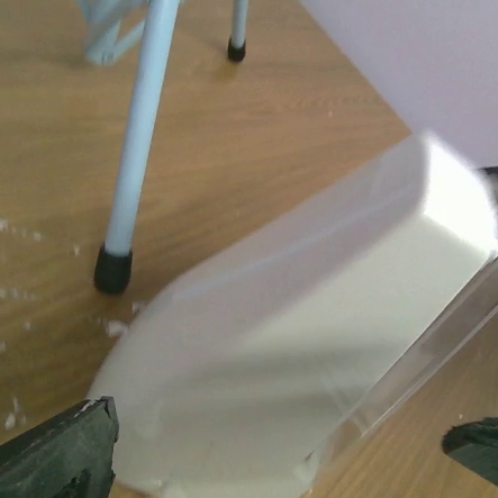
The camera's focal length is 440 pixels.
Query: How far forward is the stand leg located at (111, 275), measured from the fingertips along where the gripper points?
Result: ~14.6 centimetres
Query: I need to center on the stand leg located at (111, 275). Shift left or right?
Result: left
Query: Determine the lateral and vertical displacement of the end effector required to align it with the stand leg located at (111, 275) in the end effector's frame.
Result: left 11.4 centimetres; down 3.8 centimetres
